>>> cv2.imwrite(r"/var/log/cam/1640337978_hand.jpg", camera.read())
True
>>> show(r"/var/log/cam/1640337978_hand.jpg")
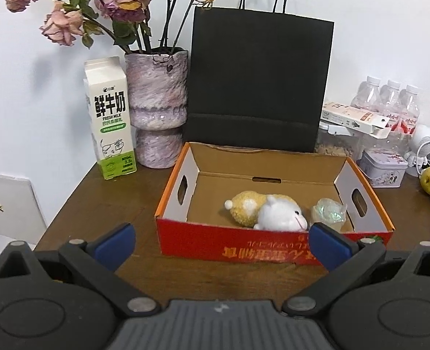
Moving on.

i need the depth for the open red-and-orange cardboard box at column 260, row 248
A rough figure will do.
34 cm.

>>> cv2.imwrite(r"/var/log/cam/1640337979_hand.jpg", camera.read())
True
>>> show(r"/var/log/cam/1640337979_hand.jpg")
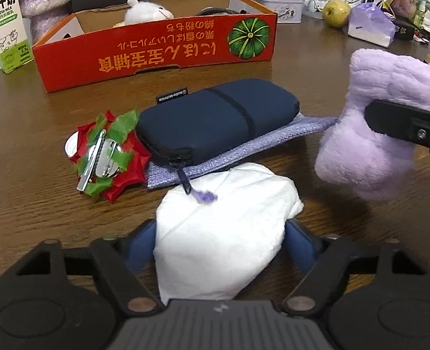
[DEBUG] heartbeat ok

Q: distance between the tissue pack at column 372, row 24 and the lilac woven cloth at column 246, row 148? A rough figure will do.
49 cm.

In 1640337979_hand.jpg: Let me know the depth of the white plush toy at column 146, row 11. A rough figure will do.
28 cm.

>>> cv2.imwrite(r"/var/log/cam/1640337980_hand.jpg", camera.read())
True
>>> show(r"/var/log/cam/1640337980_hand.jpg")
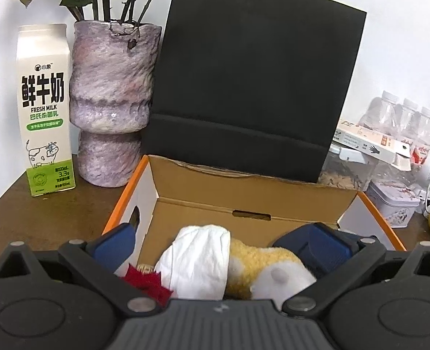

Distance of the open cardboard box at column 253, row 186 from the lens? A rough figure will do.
38 cm.

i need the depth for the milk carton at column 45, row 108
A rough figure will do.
29 cm.

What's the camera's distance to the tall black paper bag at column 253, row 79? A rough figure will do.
33 cm.

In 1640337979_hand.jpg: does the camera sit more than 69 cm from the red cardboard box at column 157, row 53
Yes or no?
No.

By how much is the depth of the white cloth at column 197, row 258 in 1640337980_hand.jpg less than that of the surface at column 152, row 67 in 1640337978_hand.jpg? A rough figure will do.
21 cm.

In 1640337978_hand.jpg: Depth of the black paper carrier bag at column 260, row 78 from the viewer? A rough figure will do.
46 cm.

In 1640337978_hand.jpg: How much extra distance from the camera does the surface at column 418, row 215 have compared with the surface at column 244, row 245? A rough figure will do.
11 cm.

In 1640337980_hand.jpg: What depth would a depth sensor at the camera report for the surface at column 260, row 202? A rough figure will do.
39 cm.

